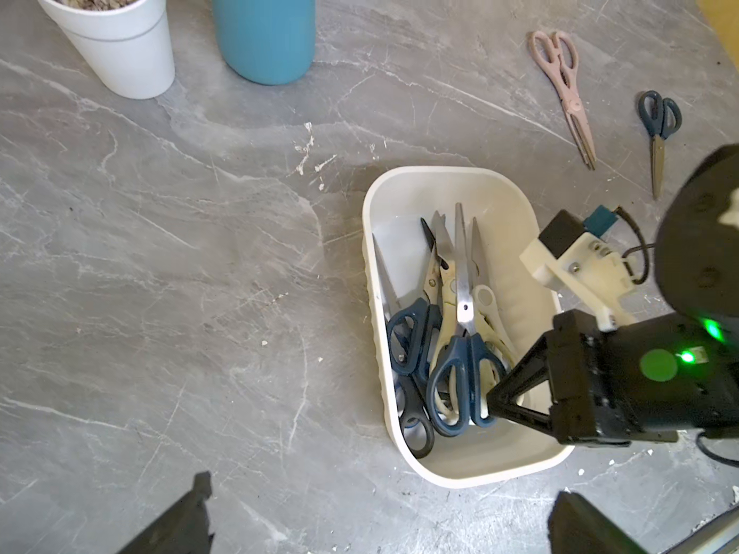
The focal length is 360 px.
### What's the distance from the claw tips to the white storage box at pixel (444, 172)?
About 11.2in.

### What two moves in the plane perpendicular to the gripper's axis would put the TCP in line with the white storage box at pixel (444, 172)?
2.4in to the right; 1.8in up.

